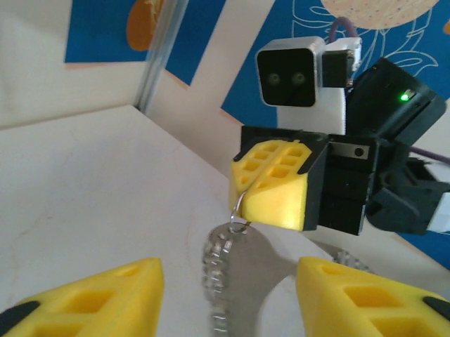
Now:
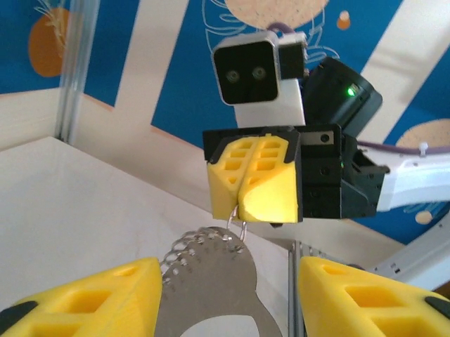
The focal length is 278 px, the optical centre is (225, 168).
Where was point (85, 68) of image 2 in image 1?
[170, 46]
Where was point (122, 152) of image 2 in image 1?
[189, 130]
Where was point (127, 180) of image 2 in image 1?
[190, 157]
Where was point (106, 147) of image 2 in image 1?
[176, 123]
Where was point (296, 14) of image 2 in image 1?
[396, 12]
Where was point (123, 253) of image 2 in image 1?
[177, 224]
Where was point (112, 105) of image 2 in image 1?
[188, 84]
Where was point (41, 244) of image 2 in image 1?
[112, 200]
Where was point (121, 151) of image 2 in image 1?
[189, 128]
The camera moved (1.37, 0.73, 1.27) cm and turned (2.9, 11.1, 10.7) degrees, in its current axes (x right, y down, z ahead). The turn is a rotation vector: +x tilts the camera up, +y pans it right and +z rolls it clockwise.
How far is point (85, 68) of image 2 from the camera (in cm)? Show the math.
Match in image 1: (170, 46)
Lens distortion: small
Corrected for the turn = (170, 46) rotated by (-2.9, -11.1, -10.7) degrees = (91, 73)
Parallax in x = 91 - 85 = 6 px, too small to triangulate
Estimated depth: about 72.1 cm
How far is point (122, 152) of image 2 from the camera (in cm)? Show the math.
Match in image 1: (189, 130)
Lens distortion: small
Corrected for the turn = (189, 130) rotated by (-2.9, -11.1, -10.7) degrees = (127, 156)
Parallax in x = 127 - 122 = 5 px, too small to triangulate
Estimated depth: about 78.7 cm
